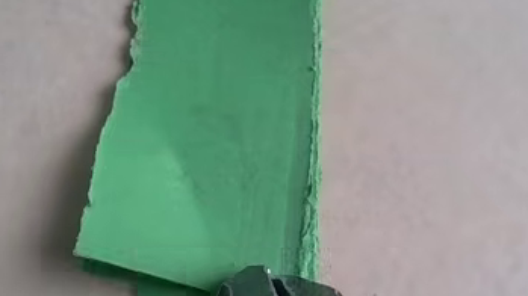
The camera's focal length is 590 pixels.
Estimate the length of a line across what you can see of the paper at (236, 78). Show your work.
Physical size ≈ 4.0 cm
Opposite edges: (126, 76), (318, 80)
Size in the image = √((318 - 126)² + (80 - 76)²) = 192 px
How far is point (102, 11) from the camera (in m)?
0.135
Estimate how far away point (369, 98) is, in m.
0.126
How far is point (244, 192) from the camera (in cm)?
11.0
